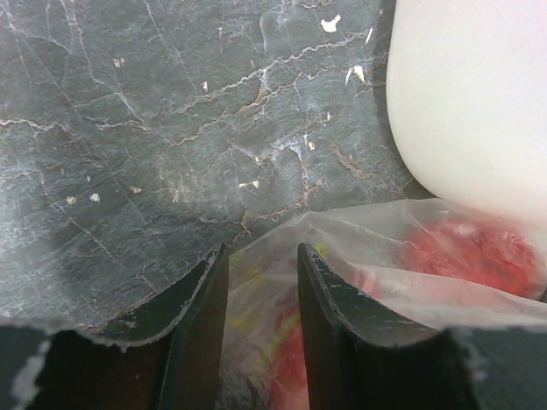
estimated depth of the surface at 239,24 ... 14.2 cm
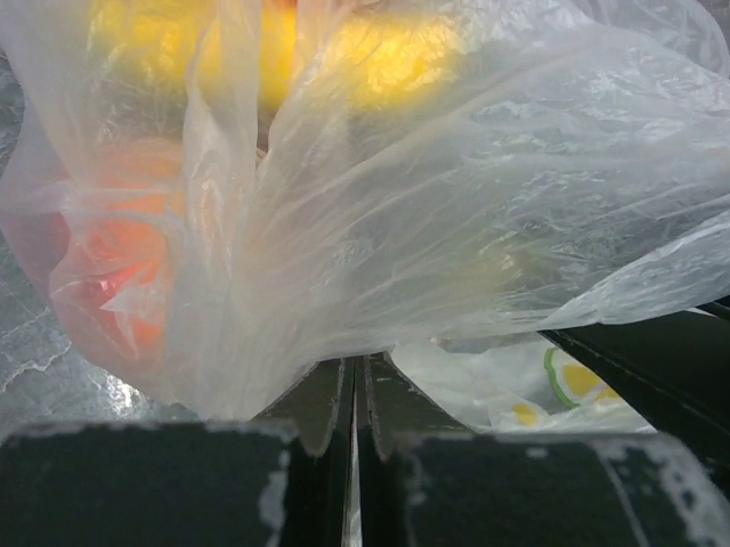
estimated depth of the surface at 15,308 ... 20.9 cm
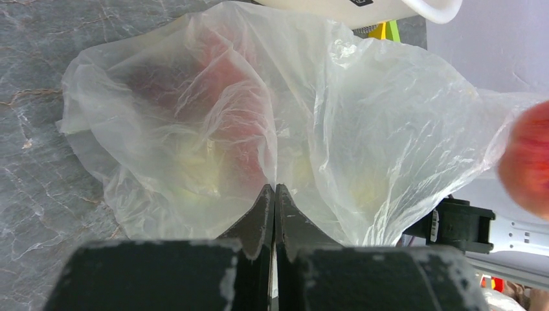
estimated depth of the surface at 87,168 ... 19.3 cm
